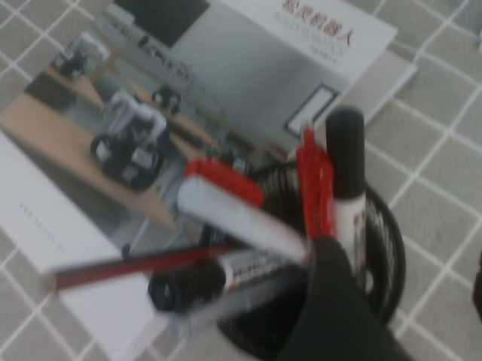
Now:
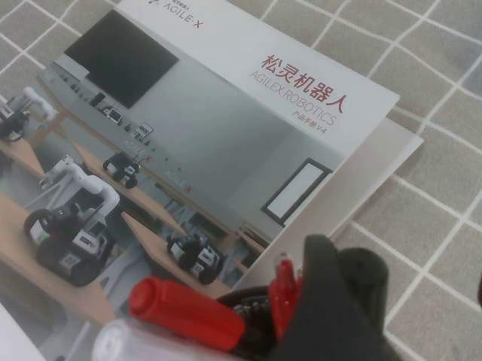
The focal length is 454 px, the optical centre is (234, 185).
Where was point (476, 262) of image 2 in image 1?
[457, 165]
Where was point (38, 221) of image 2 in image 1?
[101, 142]
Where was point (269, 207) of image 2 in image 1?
[289, 126]
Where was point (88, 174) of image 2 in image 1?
[139, 103]
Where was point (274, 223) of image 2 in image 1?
[293, 139]
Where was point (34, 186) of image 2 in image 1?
[96, 115]
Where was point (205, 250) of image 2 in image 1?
[237, 160]
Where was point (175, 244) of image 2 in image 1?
[214, 158]
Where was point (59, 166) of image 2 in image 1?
[115, 97]
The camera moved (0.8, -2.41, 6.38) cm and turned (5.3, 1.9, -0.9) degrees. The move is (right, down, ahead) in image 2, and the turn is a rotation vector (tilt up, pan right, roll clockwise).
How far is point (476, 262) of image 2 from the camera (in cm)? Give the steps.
In image 1: (457, 165)
Lens distortion: small
Corrected for the turn = (457, 165) rotated by (-5.3, -1.9, 0.9) degrees = (439, 210)
Disparity in y = 210 - 262 = -52 px
Pixels from centre = 210 - 185 = 25 px
Depth = (focal length · move down - pixels from centre · move ahead) / disparity = (454 · (-2.41) - 25 · 6.38) / (-52) = (-1094.14 - 159.5) / (-52) = -1253.64 / (-52) = 24.1 cm
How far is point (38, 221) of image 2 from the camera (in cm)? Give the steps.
In image 1: (101, 142)
Lens distortion: small
Corrected for the turn = (101, 142) rotated by (-5.3, -1.9, 0.9) degrees = (86, 182)
Disparity in x = 86 - 38 = 48 px
Pixels from centre = 86 - 234 = -148 px
Depth = (focal length · move right - pixels from centre · move ahead) / disparity = (454 · 0.8 - (-148) · 6.38) / 48 = (363.2 - (-944.24)) / 48 = 1307.44 / 48 = 27.2 cm
